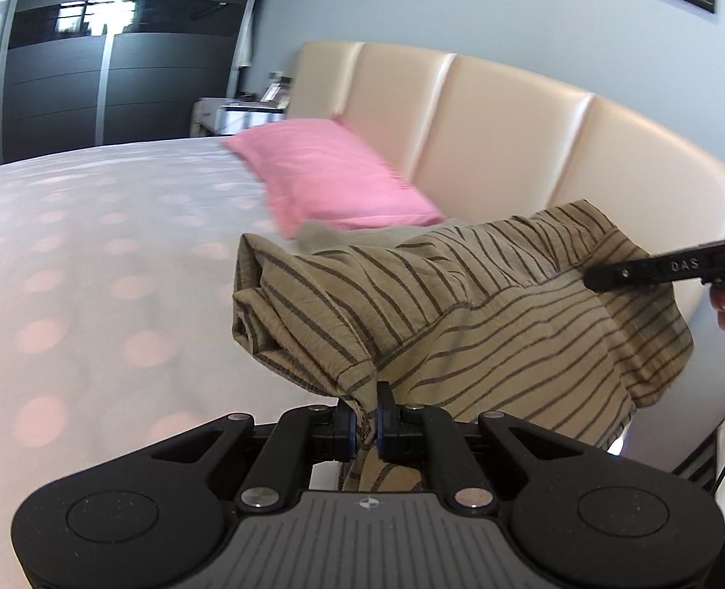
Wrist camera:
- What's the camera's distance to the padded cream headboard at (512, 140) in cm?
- Roughly 80.3 cm
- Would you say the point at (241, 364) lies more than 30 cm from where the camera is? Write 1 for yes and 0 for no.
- 1
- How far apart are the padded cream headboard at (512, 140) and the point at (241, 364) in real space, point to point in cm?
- Roughly 80.6 cm
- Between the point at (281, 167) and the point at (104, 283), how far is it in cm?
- Roughly 57.6 cm
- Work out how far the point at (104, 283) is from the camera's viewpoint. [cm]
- Roughly 46.8 cm
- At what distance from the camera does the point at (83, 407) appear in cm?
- Roughly 29.5 cm
